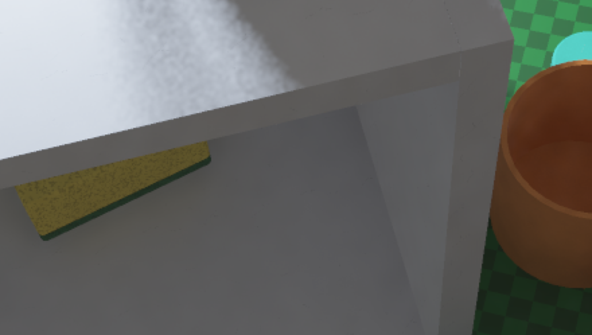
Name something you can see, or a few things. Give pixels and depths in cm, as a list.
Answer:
- mug (591, 166): 70.3 cm

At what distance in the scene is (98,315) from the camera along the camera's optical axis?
0.664 m

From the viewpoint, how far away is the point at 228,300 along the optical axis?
66.3cm

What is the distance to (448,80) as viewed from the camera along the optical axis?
41.4 centimetres

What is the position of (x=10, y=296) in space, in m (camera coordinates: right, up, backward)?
(-0.151, -0.068, -0.672)

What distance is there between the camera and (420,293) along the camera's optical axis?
2.066 feet

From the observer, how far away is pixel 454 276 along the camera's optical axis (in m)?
0.547

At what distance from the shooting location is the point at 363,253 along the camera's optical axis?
26.43 inches

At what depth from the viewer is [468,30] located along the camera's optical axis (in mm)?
405

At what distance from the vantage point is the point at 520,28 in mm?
755
